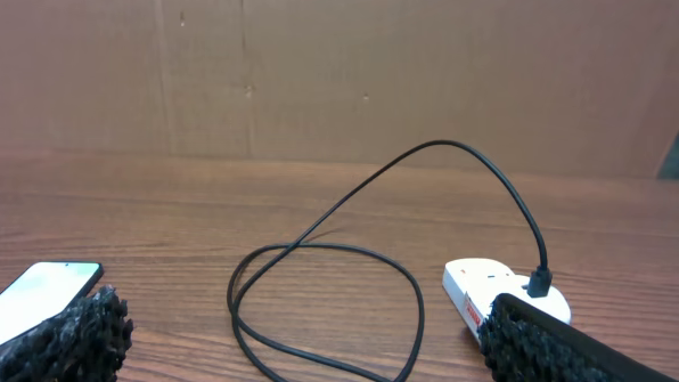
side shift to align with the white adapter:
Right 5.8 inches
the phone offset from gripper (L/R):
Left 9.8 inches
